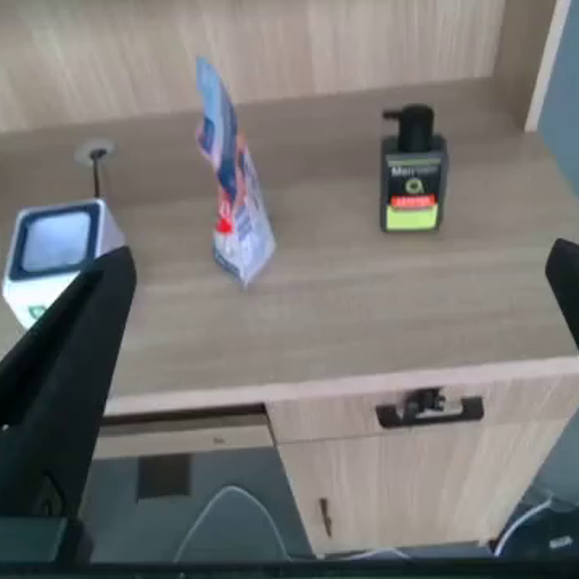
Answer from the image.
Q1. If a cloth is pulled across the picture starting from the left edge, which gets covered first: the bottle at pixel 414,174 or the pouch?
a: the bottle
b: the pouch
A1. b

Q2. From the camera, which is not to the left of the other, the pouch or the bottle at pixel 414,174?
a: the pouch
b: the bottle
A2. b

